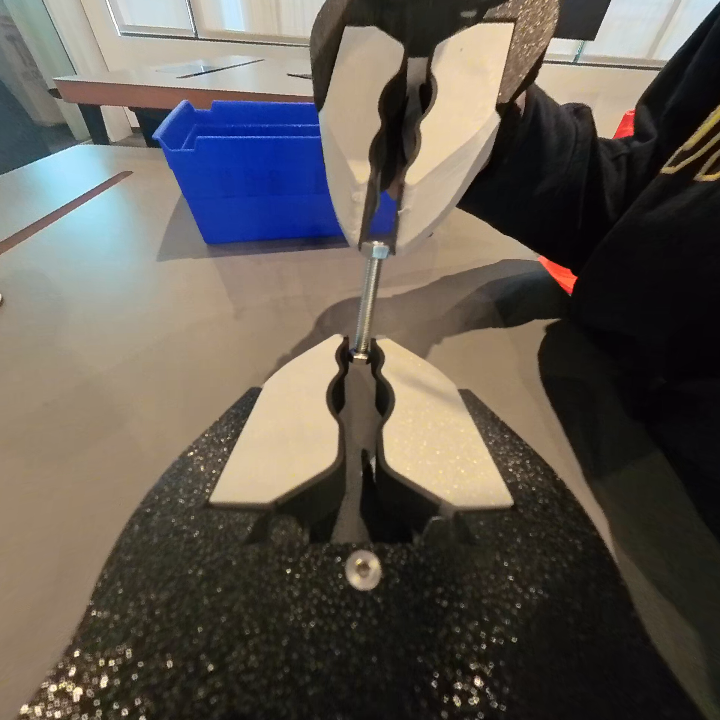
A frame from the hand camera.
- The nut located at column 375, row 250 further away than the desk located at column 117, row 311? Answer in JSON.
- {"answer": false}
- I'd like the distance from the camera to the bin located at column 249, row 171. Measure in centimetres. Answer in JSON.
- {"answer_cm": 29.4}
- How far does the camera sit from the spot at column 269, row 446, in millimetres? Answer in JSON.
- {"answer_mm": 76}
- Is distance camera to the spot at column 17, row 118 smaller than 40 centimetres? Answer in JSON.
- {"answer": false}
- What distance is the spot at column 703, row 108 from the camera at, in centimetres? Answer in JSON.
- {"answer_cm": 20.6}
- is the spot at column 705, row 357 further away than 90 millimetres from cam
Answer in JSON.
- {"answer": true}
